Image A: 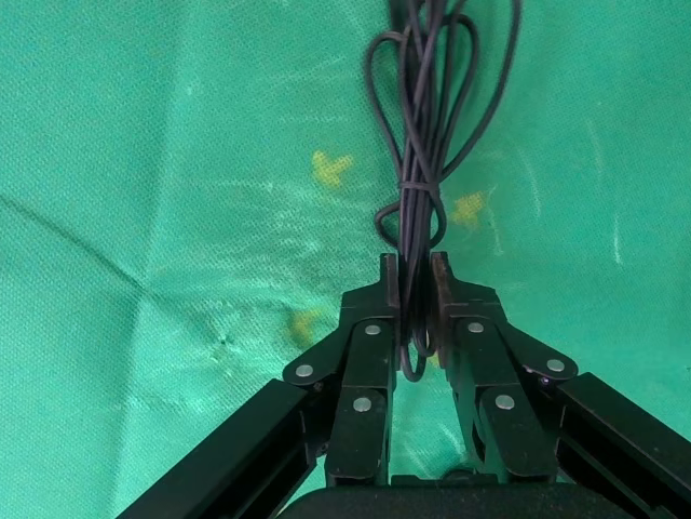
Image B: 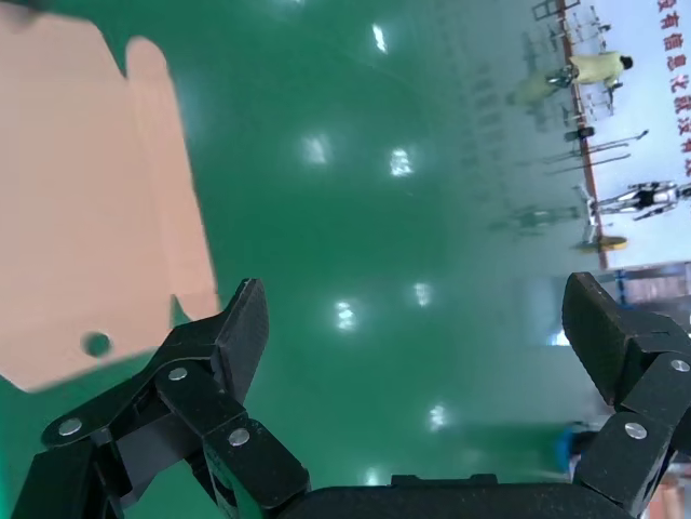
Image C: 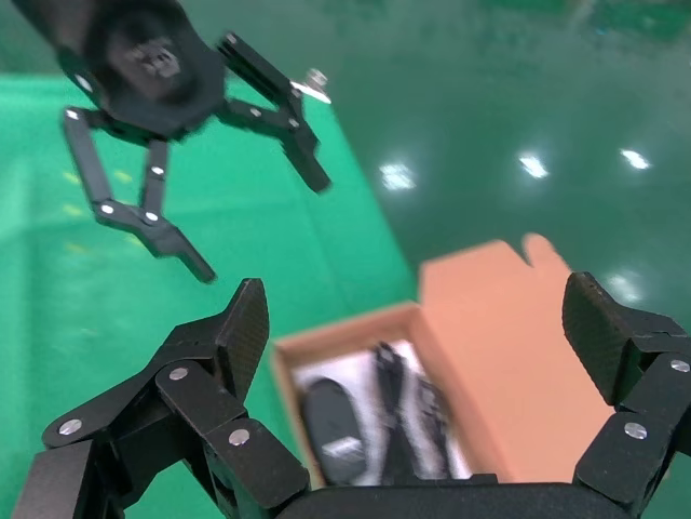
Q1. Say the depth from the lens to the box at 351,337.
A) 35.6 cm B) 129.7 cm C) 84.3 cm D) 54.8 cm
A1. D

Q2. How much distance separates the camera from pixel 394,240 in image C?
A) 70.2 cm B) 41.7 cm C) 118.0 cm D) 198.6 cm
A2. A

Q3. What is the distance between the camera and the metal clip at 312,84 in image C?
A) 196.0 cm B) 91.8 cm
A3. B

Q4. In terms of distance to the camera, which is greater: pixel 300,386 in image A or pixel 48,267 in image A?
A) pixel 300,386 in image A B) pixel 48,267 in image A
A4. B

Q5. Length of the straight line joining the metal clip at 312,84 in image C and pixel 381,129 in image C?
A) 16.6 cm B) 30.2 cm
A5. A

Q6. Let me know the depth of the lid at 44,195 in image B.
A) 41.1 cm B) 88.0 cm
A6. A

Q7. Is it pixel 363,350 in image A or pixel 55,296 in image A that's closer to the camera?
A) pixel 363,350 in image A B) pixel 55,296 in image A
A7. A

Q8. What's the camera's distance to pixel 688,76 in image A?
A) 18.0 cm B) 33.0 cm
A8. A

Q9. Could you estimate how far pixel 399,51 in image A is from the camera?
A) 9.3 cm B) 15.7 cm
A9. B

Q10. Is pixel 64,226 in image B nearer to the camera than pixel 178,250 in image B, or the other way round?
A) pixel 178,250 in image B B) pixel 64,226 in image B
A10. B

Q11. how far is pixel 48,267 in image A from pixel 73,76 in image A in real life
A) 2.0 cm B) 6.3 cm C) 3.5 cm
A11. B

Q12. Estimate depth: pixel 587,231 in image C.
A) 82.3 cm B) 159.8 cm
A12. A

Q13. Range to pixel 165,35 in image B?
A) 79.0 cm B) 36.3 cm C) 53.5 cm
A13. C

